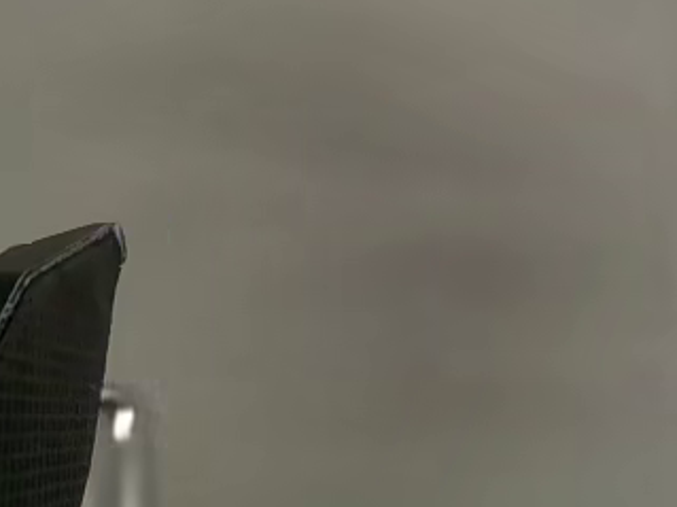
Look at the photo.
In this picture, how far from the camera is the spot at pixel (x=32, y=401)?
Roughly 0.073 m.
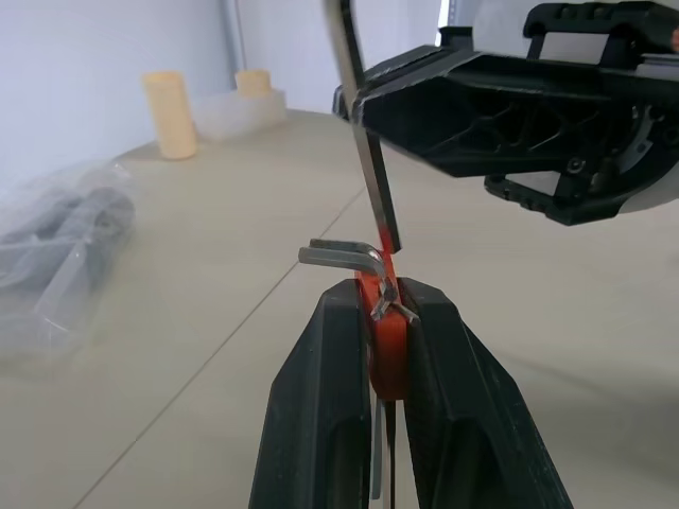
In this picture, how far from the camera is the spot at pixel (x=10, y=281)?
Roughly 0.362 m.
